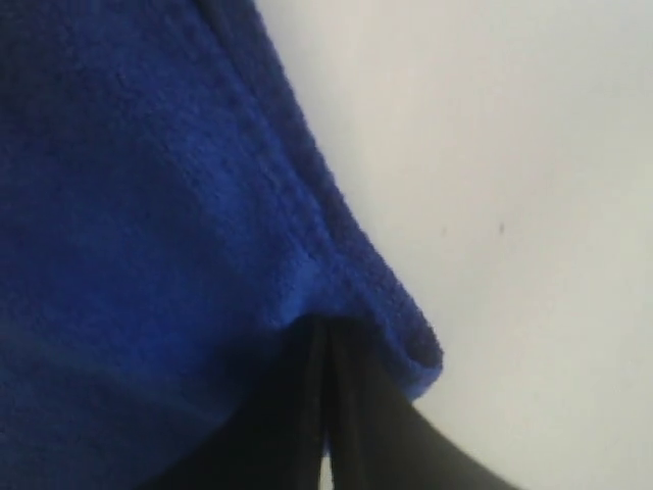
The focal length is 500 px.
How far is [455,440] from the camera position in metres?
0.135

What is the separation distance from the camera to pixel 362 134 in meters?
0.103

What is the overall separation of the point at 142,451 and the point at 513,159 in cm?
10.8

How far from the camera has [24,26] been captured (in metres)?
0.086

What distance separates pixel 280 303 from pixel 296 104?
42mm

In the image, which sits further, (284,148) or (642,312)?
(642,312)

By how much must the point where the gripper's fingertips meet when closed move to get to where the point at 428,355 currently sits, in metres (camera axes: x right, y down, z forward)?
(0.025, -0.001, 0.000)

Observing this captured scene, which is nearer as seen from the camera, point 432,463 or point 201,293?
point 432,463

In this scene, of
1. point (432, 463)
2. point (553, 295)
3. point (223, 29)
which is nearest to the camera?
point (432, 463)

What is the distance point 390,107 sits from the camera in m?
0.102

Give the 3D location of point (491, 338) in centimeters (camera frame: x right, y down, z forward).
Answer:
(4.1, 2.8, 12.5)

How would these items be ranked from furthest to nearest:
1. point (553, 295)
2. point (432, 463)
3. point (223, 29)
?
point (553, 295), point (223, 29), point (432, 463)

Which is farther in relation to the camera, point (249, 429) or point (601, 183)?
point (601, 183)

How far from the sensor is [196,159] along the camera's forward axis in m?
0.098

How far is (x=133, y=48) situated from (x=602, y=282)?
0.117 metres

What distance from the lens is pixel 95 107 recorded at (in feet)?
0.305

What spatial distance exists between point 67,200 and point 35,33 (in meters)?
0.031

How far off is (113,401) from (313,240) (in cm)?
5.8

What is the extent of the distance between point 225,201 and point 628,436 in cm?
13.1

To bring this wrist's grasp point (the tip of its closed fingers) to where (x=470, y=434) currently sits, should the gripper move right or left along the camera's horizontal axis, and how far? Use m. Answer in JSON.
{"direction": "right", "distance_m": 0.039}

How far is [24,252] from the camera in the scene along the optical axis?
10.0cm

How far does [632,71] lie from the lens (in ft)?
0.350

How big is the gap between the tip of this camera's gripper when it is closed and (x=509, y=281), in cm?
4.8

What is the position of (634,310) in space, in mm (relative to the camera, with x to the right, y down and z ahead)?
(78, 22, 128)

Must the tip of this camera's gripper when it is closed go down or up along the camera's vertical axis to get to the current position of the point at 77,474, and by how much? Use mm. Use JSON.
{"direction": "down", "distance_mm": 26}

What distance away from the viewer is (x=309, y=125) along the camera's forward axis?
0.101 metres

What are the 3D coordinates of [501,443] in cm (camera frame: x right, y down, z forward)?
(4.8, 6.0, 13.8)
